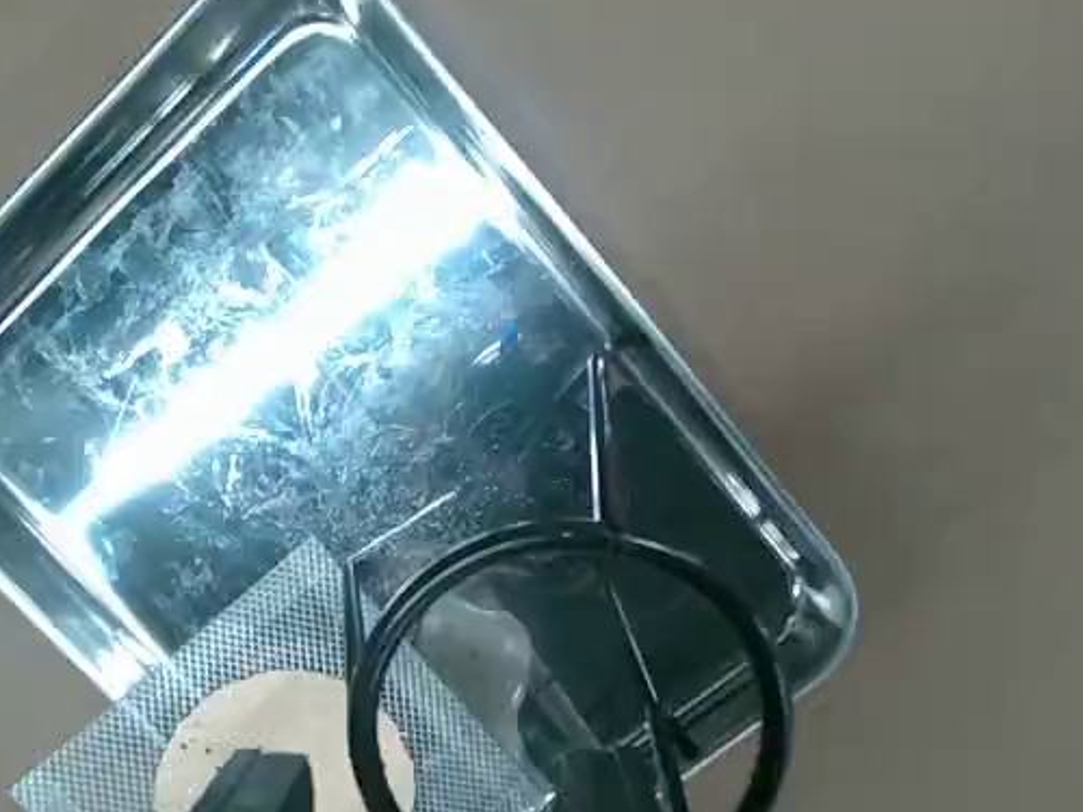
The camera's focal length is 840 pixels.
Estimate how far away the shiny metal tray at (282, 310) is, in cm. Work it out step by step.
Real size ≈ 20.9 cm
Edges: (94, 680), (600, 262)
Apparent size = √((600 - 94)² + (680 - 262)²) = 656 px
Depth = focal length × real size / apparent size = 840 × 20.9 / 656 = 26.8 cm
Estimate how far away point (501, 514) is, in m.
0.270
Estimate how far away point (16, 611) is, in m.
0.285
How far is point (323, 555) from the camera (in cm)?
27.4
